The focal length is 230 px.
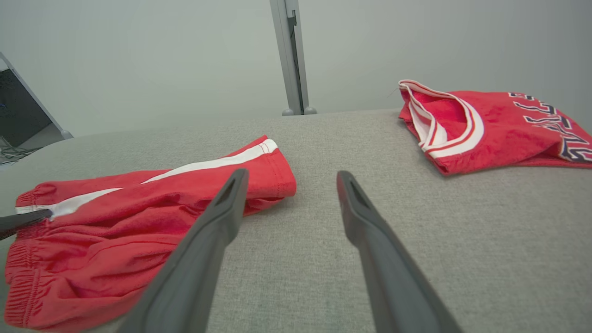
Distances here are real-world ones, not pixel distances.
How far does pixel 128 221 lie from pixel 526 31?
2.703 ft

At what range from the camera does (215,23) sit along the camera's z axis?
583mm

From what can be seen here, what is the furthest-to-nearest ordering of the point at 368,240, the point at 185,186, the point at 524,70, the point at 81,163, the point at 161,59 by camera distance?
the point at 161,59
the point at 524,70
the point at 81,163
the point at 185,186
the point at 368,240

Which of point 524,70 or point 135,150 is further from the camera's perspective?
point 524,70

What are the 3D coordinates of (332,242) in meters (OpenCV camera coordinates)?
(0.033, 0.069, 0.195)

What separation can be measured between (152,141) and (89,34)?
54.0cm

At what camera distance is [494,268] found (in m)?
0.162

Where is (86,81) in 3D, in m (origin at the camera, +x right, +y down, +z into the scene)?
(-0.706, -0.278, 0.747)

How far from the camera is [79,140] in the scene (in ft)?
1.613

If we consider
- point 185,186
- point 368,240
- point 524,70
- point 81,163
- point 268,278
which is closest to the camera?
point 368,240

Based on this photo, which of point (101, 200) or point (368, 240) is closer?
point (368, 240)

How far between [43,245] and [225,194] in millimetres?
242

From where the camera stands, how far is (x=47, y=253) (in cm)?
19.4

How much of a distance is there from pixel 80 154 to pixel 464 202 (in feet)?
2.003

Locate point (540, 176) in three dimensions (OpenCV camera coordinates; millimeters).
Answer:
(253, 15, 220)

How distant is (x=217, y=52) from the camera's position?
62.7cm

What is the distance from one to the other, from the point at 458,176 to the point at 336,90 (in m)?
0.478

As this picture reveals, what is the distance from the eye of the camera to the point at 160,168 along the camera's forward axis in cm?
32.1

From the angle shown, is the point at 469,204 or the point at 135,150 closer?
the point at 469,204

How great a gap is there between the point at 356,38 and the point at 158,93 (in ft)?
2.071

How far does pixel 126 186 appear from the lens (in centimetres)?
22.8

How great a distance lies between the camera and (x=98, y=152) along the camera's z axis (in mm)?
412

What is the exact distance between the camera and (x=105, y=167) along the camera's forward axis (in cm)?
35.4
